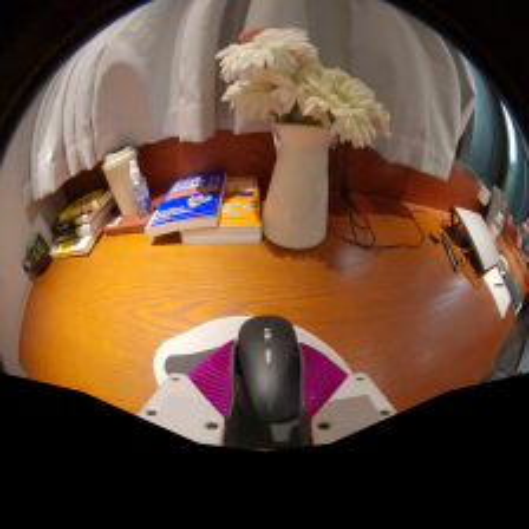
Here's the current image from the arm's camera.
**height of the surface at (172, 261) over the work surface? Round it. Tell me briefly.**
Measured up from the work surface, the surface at (172, 261) is at 0 inches.

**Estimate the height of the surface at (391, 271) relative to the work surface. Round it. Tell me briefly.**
The surface at (391, 271) is 0 inches above the work surface.

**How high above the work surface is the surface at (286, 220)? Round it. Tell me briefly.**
Measured up from the work surface, the surface at (286, 220) is at 2 inches.

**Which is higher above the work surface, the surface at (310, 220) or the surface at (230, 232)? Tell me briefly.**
The one that's higher is the surface at (310, 220).

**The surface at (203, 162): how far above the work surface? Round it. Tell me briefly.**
Relative to the work surface, the height of the surface at (203, 162) is 3 inches.

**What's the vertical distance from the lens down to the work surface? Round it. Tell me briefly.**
The camera is 10 inches above the work surface.

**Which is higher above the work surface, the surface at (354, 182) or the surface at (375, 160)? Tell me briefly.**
The one that's higher is the surface at (375, 160).

